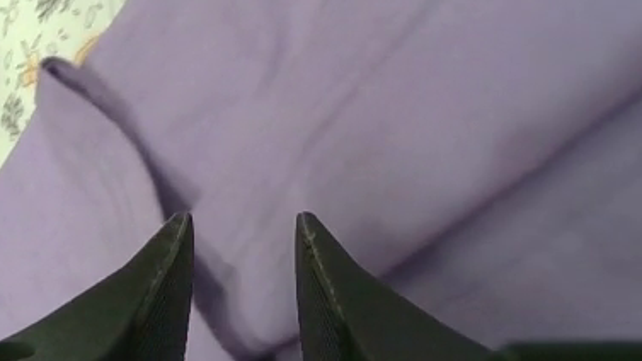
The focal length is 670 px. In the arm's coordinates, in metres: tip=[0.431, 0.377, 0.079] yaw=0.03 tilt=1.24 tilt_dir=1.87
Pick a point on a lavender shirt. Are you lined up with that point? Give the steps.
Lavender shirt: at (458, 9)
Where the gripper would land if lowered vertically: (367, 251)
Error right in the picture ≈ 0.034 m
Error up in the picture ≈ 0.066 m
Picture right, in the arm's axes = (cos(yaw), sin(yaw)) = (cos(0.03), sin(0.03)) = (1.000, 0.030)
Picture up, in the arm's axes = (-sin(yaw), cos(yaw)) = (-0.030, 1.000)
Move = error right × picture right + error up × picture up = 0.034 × (1.000, 0.030) + 0.066 × (-0.030, 1.000) = (0.032, 0.067) m
New position = tip + move = (0.431, 0.377) + (0.032, 0.067) = (0.463, 0.444) m
Distance to move = √(0.032² + 0.067²) = 0.074 m
Lined up (within 0.02 m)? 0.074 ≥ 0.02, so no
